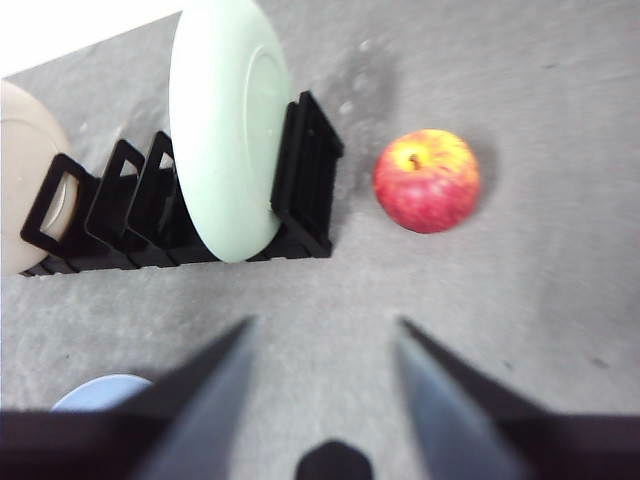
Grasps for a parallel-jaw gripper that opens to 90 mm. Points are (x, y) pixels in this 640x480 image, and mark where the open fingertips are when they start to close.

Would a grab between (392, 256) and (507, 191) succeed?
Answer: No

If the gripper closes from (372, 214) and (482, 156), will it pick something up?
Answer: Yes

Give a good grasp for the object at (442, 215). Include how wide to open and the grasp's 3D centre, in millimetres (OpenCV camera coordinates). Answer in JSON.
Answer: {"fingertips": [[370, 209], [486, 161]], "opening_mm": 90, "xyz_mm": [73, -39, 335]}

